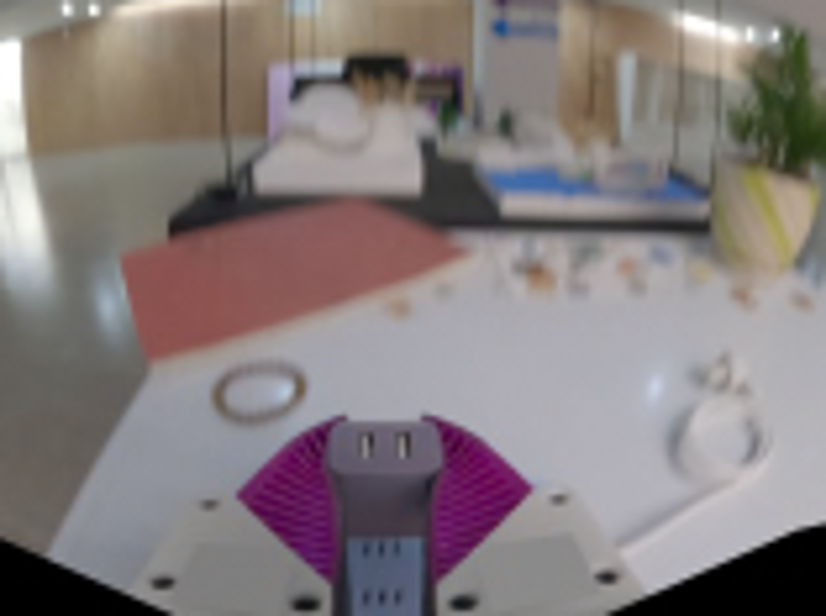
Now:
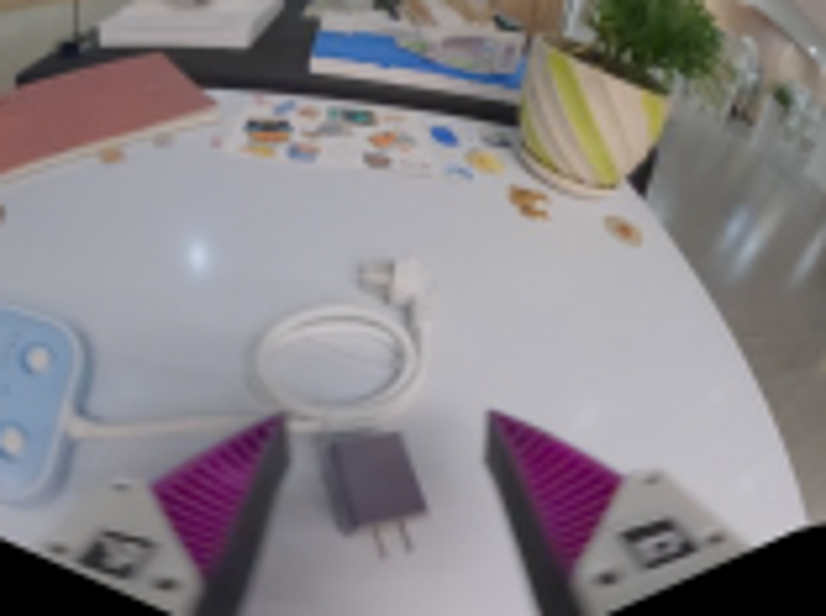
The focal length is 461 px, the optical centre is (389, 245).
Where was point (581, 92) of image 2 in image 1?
[770, 199]
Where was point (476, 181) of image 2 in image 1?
[704, 288]
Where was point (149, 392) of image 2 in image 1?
[621, 508]
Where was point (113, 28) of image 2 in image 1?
[269, 174]
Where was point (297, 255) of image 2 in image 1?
[644, 374]
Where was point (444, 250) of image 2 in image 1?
[724, 347]
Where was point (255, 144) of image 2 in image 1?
[534, 285]
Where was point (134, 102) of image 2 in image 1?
[379, 251]
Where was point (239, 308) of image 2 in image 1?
[638, 424]
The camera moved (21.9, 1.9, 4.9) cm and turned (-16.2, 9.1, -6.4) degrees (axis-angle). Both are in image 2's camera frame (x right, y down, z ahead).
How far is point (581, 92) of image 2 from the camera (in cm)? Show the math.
Same point in image 1: (770, 199)
Lens distortion: too large to triangulate
Estimated depth ≈ 41.0 cm
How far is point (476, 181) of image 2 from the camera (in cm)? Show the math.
Same point in image 1: (704, 288)
Lens distortion: too large to triangulate
Estimated depth ≈ 48.2 cm
